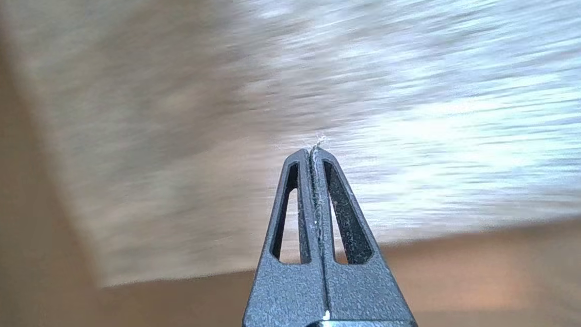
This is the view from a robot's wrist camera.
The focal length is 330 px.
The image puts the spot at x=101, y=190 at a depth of 15.0 in.
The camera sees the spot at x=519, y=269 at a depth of 9.6 in.
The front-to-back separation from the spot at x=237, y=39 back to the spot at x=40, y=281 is 7.4 in.
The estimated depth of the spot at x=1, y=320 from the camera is 21.0 in.
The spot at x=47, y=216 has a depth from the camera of 17.2 in.
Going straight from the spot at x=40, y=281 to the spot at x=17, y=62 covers 12.2 in.
